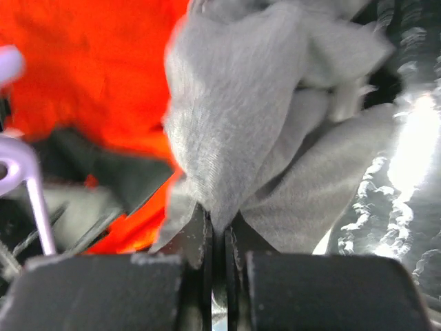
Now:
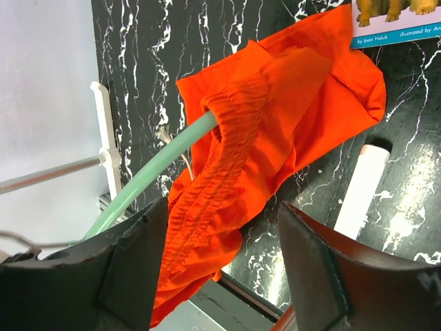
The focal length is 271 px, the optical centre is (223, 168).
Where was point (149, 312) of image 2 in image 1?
on the gripper
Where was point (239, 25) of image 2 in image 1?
out of view
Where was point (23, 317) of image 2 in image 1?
on the gripper
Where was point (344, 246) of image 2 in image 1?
on the gripper
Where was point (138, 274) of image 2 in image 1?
on the gripper
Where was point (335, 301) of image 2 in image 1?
on the gripper
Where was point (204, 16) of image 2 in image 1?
out of view
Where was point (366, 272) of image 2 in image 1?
on the gripper
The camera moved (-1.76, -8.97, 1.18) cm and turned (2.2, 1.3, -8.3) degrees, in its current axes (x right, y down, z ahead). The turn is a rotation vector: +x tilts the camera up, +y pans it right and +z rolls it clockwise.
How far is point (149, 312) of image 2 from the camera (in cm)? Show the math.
Same point in image 1: it moves with the camera, so can't triangulate
Depth by eye ~ 11.4 cm
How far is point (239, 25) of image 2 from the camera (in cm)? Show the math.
Same point in image 1: out of view, so can't triangulate
Depth by eye ~ 38.3 cm
